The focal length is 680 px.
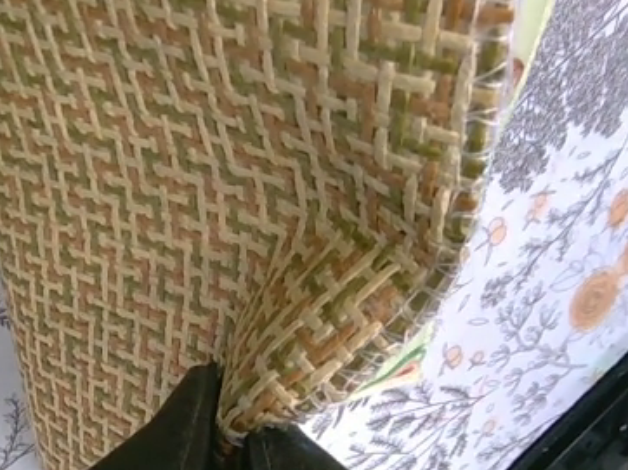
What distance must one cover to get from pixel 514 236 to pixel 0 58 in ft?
0.948

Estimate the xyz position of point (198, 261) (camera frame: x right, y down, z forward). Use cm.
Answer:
(-2.2, 0.5, 12.8)

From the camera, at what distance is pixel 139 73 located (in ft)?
0.368

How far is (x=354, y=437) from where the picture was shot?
1.134 feet

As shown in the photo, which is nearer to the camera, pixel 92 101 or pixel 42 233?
pixel 92 101

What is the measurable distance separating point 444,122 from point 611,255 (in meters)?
0.363

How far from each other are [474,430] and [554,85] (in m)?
0.193

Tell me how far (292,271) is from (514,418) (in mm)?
346

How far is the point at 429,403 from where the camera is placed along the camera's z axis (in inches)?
14.53

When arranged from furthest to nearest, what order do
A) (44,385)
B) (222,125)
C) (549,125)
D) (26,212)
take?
(549,125) → (44,385) → (26,212) → (222,125)

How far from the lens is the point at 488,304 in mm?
367

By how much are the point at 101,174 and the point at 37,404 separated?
0.083 metres

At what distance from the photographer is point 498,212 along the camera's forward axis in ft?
1.149

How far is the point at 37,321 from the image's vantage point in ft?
0.511

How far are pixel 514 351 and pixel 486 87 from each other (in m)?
0.333

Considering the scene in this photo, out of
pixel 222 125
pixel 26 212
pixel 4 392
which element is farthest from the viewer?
pixel 4 392

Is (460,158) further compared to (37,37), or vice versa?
(37,37)

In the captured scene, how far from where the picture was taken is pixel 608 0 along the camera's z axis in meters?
0.343

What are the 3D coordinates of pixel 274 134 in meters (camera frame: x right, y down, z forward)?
(-0.006, -0.015, 0.106)

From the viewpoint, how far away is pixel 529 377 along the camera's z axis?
410 millimetres

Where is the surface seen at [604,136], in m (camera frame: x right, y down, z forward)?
(0.148, -0.050, 0.374)

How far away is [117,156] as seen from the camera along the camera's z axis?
0.124m

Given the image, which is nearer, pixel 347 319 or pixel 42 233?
pixel 347 319
